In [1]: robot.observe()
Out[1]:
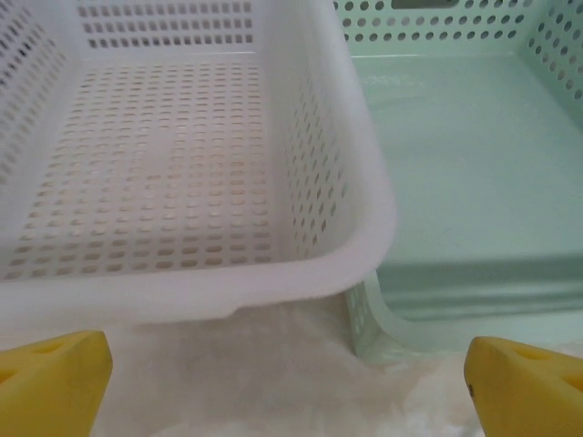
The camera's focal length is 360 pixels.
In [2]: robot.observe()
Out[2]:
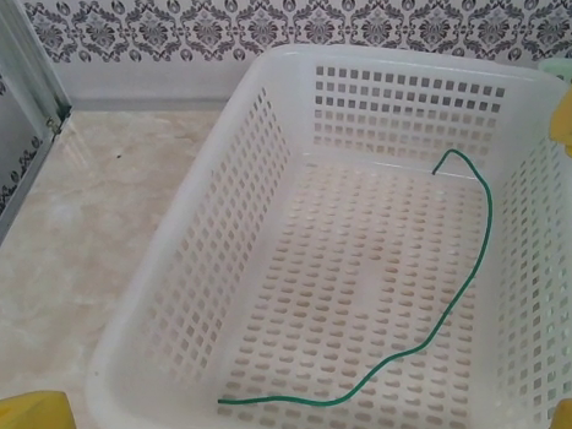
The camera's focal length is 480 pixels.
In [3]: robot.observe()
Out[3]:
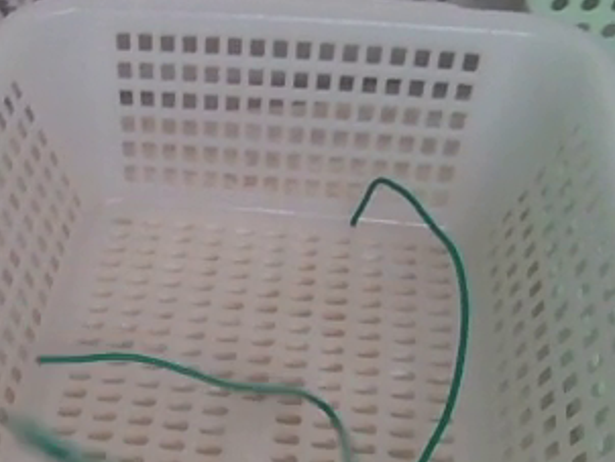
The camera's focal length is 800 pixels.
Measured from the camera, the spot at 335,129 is 39 centimetres away.
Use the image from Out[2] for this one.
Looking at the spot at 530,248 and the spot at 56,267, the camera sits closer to the spot at 530,248.
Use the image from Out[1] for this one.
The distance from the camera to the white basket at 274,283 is 12 centimetres.
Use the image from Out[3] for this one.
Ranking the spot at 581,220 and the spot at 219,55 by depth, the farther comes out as the spot at 219,55.
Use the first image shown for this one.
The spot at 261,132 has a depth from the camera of 30 centimetres.
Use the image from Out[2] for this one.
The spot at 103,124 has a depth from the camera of 56 centimetres.
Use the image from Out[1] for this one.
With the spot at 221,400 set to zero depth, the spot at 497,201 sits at 7 centimetres.
